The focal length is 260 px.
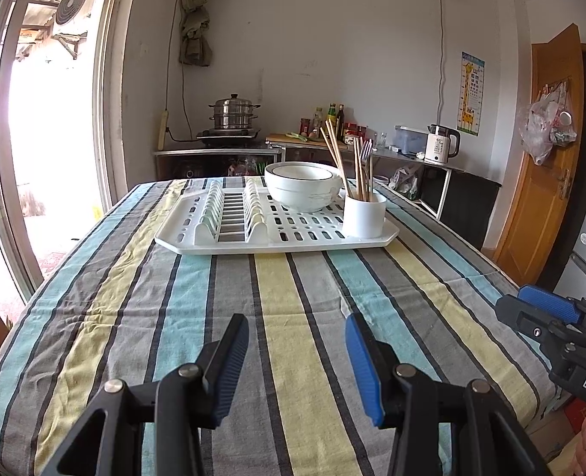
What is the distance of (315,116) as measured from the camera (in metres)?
1.663

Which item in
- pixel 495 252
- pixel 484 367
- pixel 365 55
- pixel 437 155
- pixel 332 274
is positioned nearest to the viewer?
pixel 484 367

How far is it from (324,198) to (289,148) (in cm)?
123.6

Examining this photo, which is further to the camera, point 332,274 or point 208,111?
point 208,111

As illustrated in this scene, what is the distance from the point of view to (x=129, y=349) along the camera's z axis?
195 mm

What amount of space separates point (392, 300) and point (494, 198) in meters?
2.077

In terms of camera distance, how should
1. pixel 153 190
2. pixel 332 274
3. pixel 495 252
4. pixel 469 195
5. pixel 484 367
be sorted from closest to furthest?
pixel 484 367 → pixel 332 274 → pixel 153 190 → pixel 469 195 → pixel 495 252

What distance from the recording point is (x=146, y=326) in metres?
0.224

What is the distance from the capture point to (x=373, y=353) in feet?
0.279

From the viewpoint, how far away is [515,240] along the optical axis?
150.3cm

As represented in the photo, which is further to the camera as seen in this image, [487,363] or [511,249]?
[511,249]

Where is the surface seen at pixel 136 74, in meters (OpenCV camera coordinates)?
(-0.778, -0.827, 0.951)

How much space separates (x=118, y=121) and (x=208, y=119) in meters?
0.795

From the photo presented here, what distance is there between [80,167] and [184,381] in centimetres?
151.1

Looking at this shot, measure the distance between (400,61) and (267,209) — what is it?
173.9cm

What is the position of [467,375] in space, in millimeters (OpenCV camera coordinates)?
(169, 130, 186)

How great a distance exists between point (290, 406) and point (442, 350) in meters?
0.164

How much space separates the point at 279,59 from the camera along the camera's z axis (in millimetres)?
1495

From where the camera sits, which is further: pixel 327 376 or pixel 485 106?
pixel 485 106

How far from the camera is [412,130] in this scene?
147.6 centimetres

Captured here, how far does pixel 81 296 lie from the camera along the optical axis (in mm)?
243

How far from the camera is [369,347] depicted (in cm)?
8.9

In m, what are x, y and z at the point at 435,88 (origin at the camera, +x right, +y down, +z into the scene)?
(1.050, -1.130, 1.516)
